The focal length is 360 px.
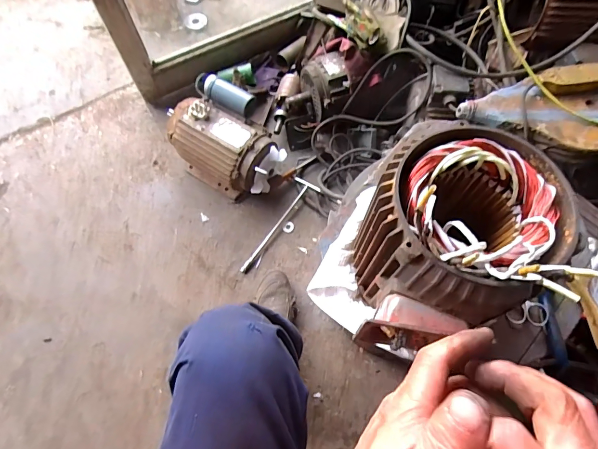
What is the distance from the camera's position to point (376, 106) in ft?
3.084

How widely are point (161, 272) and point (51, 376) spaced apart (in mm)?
310

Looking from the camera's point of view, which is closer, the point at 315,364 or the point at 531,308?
the point at 531,308

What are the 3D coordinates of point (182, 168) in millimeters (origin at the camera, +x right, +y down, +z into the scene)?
(-315, -151, 980)

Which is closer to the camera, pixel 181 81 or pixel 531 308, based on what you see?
pixel 531 308

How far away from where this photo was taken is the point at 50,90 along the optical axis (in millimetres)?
1055

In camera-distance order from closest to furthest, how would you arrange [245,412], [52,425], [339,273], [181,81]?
[245,412] → [339,273] → [52,425] → [181,81]

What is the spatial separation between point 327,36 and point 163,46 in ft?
1.770

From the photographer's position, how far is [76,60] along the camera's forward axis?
1.092 m

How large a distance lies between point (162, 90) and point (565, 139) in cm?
99.6

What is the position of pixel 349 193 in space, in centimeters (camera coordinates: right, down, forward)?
(8.5, -5.2, 60.8)

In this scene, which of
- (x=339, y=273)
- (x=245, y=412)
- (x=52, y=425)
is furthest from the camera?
(x=52, y=425)

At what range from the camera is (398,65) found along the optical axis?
2.922ft

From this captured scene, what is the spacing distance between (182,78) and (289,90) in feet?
1.003

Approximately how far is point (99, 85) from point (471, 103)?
102.3cm

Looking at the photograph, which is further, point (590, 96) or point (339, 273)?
point (590, 96)

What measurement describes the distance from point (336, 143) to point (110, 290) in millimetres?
675

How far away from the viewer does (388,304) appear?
35.5 cm

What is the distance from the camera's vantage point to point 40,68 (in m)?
1.086

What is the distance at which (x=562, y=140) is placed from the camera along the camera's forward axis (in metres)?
0.752

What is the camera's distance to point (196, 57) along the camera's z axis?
3.313 feet

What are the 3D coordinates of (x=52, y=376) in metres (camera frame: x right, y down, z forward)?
(-0.537, 0.331, 0.788)

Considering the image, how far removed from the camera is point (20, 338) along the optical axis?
2.703 feet
